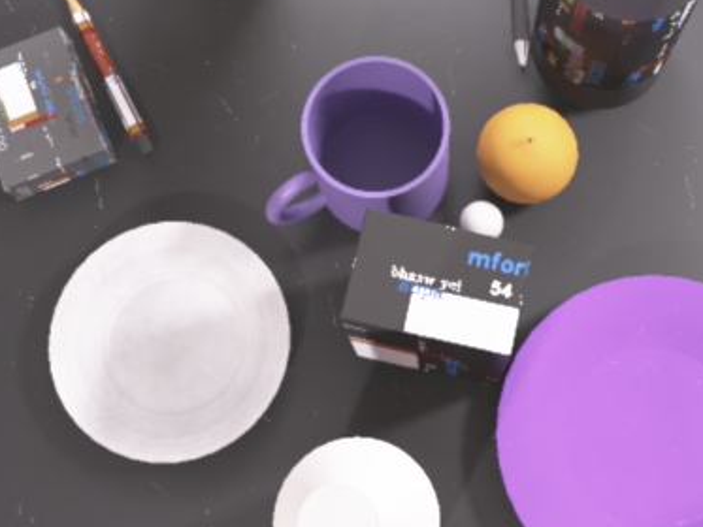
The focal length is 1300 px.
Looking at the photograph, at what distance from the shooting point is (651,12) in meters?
0.661

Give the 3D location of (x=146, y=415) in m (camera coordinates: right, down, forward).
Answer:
(-0.124, 0.091, 0.799)

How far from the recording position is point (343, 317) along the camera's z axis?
64.8 centimetres

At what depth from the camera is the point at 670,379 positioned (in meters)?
0.786

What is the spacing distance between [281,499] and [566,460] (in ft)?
0.789

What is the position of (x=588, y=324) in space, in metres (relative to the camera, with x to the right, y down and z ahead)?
(0.144, 0.037, 0.785)

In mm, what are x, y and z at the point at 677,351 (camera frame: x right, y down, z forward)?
(199, 54, 789)

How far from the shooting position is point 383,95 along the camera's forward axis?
0.796 metres

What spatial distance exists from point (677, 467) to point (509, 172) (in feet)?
0.666

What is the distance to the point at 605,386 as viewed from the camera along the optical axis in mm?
788

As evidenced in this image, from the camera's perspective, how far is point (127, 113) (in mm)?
833

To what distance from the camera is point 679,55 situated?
828 mm

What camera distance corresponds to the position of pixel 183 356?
2.651 ft

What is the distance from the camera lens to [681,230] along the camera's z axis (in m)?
0.807
